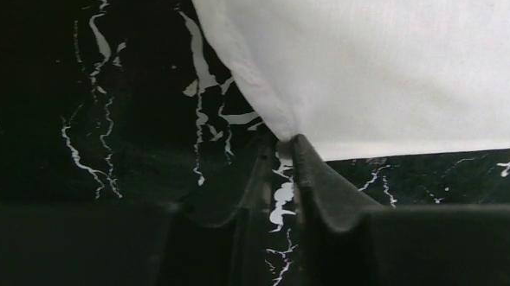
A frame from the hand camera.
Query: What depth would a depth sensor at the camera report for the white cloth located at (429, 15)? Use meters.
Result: About 0.122m.
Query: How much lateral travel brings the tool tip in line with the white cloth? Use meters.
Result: Right 0.049m.
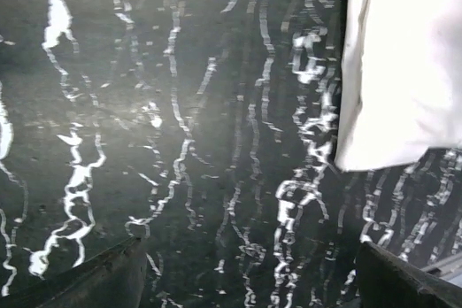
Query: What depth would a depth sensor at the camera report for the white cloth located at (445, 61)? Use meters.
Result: About 0.369m.
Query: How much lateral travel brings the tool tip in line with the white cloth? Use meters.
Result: Right 0.187m.
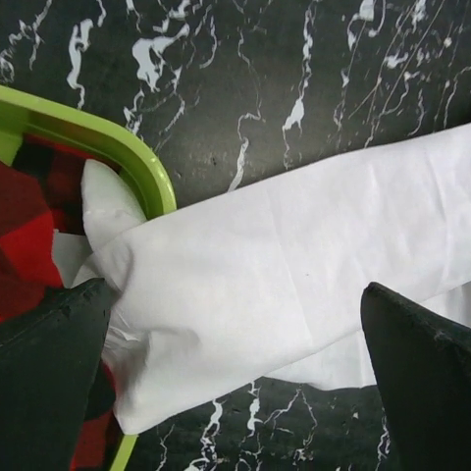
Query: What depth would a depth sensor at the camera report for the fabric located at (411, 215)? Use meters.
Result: About 0.284m.
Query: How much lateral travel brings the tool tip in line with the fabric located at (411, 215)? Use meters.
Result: Right 0.117m.
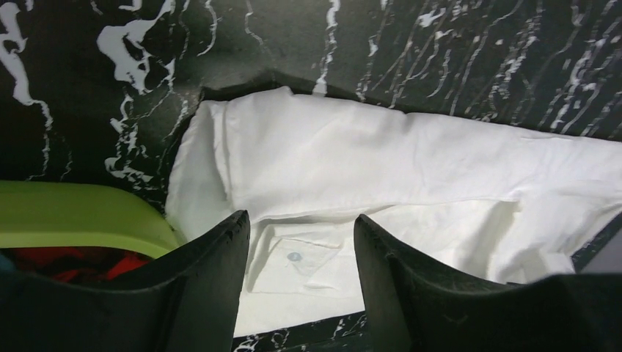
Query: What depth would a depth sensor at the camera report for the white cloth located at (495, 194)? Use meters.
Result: About 0.353m.
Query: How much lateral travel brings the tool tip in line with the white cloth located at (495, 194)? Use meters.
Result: Right 0.216m.
